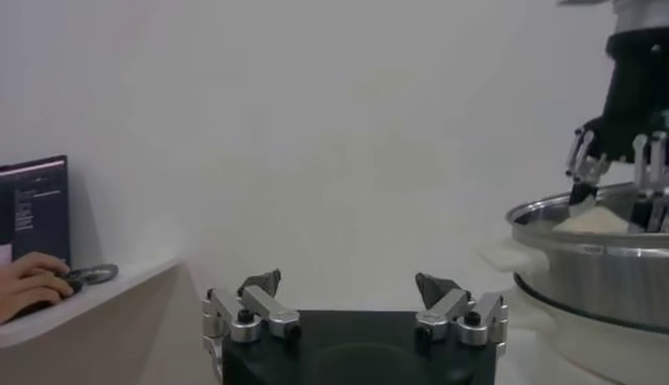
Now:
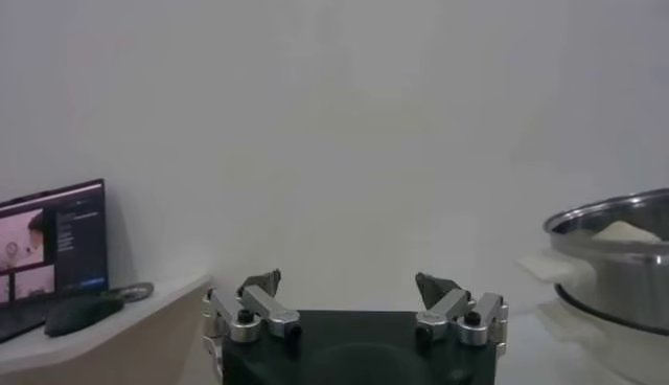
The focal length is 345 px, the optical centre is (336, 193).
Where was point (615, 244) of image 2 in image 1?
[570, 235]
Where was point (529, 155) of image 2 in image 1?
[500, 148]
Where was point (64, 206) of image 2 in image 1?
[23, 183]
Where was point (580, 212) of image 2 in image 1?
[542, 204]
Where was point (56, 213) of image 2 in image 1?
[15, 190]
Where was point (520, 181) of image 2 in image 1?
[490, 173]
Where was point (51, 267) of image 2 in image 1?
[8, 246]
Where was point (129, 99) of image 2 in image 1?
[95, 73]
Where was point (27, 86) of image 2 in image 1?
out of view
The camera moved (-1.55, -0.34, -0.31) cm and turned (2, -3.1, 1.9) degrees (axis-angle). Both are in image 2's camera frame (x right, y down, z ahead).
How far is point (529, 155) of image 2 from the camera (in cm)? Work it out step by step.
In image 1: (500, 148)
Lens distortion: small
With the camera's turn undone = (500, 148) rotated by (-2, 3.1, -1.9) degrees = (521, 153)
Disparity in x = 521 − 529 = -8 px, too small to triangulate
Depth by eye ≈ 63.6 cm
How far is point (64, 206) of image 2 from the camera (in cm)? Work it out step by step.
In image 1: (23, 183)
Lens distortion: small
With the camera's turn undone = (23, 183) rotated by (-2, 3.1, -1.9) degrees = (55, 205)
Disparity in x = 55 − 64 = -9 px, too small to triangulate
Depth by eye ≈ 73.1 cm
